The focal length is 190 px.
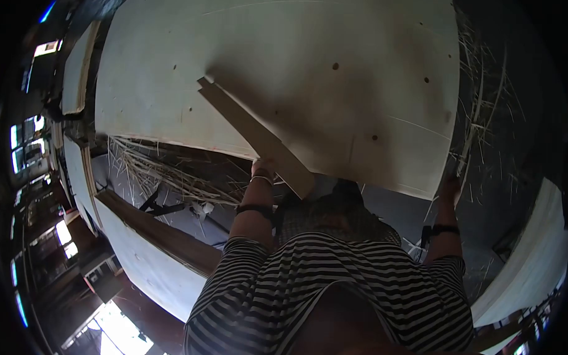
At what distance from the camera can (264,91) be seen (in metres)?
0.603

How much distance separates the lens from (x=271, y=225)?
0.467 m

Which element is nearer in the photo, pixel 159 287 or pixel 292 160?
pixel 292 160

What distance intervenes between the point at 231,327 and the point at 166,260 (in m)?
1.093

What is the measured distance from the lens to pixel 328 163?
23.85 inches

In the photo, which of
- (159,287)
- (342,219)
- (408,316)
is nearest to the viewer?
(408,316)

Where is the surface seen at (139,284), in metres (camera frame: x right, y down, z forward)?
(-1.596, 1.144, 1.397)

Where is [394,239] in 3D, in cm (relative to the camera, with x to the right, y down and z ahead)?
(42.2, 23.1, 61.2)

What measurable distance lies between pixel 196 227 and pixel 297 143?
5.172 ft

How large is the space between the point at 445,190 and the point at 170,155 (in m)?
1.853

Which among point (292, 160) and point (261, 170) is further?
point (292, 160)

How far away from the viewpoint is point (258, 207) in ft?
1.515

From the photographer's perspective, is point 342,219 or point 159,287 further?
point 159,287

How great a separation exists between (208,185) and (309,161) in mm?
1125

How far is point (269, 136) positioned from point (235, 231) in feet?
1.112

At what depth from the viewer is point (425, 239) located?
0.401 meters

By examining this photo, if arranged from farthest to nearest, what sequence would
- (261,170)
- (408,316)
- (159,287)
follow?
(159,287)
(261,170)
(408,316)

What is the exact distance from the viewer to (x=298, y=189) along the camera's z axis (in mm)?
612

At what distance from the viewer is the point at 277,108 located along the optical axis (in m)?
0.606

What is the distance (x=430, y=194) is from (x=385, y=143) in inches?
10.46

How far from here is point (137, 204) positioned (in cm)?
200.3

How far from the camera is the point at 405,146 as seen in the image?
537 mm

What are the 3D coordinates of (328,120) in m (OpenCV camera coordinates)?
(0.141, -0.181, 0.578)
